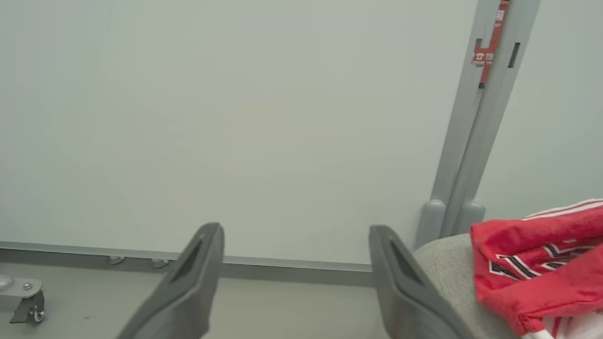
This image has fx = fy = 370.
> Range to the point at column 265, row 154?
About 65.4 centimetres.
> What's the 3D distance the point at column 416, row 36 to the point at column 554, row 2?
18.2 centimetres or so.
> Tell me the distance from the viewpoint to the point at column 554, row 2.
Its depth is about 53.7 centimetres.
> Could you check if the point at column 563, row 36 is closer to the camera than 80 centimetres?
yes
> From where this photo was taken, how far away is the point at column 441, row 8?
Estimated at 55.4 centimetres.
